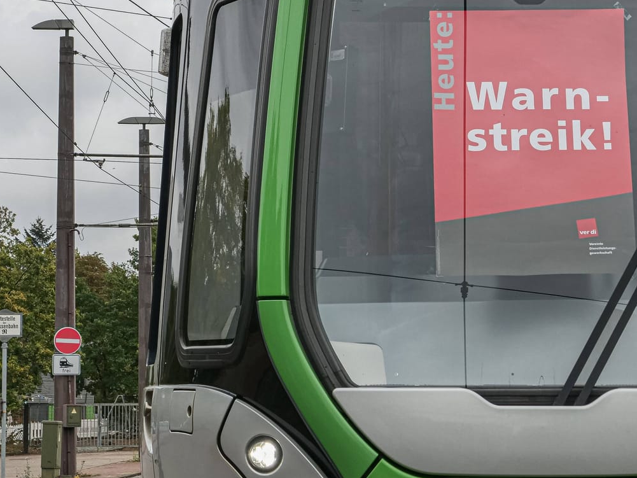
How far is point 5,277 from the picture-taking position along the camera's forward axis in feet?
135

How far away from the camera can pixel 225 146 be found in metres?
3.91

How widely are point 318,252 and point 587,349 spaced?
81 centimetres

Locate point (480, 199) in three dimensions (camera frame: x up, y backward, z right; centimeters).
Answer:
(11, -371, 46)

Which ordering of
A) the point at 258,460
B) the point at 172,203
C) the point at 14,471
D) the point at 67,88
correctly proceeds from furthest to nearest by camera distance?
the point at 14,471, the point at 67,88, the point at 172,203, the point at 258,460

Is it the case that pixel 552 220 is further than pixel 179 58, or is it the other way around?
pixel 179 58

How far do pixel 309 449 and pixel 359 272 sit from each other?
0.55 meters

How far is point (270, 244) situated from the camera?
3670mm

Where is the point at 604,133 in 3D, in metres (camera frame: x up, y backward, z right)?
(0.30, -3.71, 0.82)

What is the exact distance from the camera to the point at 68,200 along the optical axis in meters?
25.0

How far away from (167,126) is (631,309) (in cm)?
182

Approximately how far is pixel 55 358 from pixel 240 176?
2051cm

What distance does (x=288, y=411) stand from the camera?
3497 millimetres

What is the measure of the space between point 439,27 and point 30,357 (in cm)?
3848

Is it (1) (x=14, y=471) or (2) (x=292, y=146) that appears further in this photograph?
(1) (x=14, y=471)

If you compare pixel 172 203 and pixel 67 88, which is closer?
pixel 172 203

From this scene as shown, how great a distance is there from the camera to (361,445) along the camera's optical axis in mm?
3412

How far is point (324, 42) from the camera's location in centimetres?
386

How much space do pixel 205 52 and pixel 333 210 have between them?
70 centimetres

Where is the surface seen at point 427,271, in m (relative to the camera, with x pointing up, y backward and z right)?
(-0.09, -3.69, 0.31)

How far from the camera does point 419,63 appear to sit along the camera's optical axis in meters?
3.85

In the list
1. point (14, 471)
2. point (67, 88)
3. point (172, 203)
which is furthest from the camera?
point (14, 471)

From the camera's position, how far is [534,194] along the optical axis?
12.1ft
